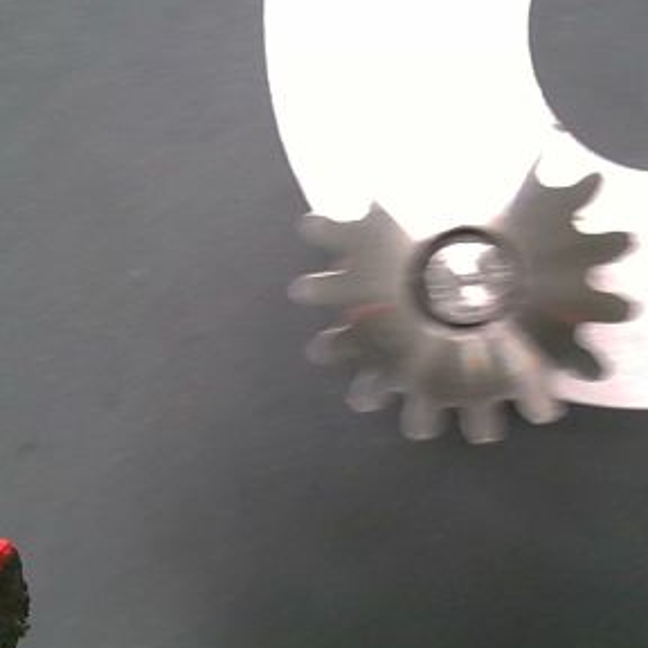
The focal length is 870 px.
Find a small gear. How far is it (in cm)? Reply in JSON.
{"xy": [462, 318], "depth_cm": 13.2}
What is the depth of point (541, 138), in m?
0.156
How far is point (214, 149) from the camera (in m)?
0.163
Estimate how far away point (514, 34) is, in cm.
15.2
